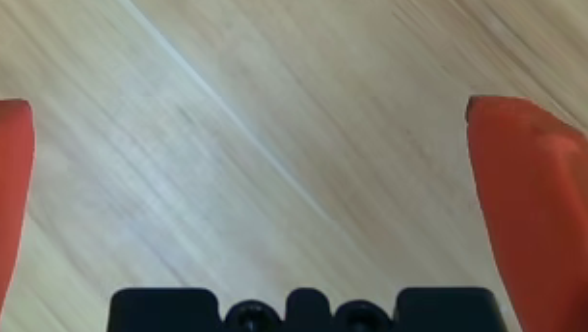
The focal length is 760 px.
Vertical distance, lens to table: 12.1 inches
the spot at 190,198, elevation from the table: 0.0 inches
